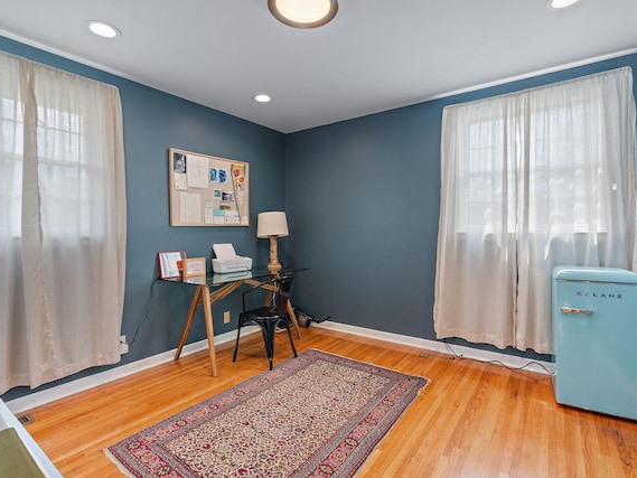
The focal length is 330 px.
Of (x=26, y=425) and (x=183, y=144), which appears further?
(x=183, y=144)

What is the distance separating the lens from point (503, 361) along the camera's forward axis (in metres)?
2.82

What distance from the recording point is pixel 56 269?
7.70 ft

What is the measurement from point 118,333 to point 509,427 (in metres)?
2.83

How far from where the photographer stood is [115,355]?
2625mm

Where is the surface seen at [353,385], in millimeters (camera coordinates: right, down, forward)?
(265, 1110, 2502)

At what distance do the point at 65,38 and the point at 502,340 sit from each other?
388cm

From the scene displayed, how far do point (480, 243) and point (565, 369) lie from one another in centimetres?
111

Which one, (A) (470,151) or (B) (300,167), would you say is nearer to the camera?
(A) (470,151)

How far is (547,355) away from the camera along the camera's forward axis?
104 inches

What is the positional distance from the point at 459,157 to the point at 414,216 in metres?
0.70

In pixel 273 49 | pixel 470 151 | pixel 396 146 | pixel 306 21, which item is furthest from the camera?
pixel 396 146

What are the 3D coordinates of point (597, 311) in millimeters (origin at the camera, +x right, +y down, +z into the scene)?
(1767, 461, 2037)

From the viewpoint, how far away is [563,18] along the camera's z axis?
1.90 m

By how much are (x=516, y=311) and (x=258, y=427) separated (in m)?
2.17

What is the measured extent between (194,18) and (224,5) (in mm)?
243

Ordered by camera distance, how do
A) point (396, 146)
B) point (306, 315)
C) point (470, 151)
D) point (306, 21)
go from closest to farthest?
point (306, 21) → point (470, 151) → point (396, 146) → point (306, 315)

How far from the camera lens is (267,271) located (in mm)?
3544

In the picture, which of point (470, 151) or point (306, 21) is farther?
point (470, 151)

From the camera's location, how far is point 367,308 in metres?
3.66

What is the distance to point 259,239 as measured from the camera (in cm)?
397

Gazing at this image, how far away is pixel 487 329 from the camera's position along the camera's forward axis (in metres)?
2.83

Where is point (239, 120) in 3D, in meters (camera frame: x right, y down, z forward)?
(-0.87, -1.31, 3.69)
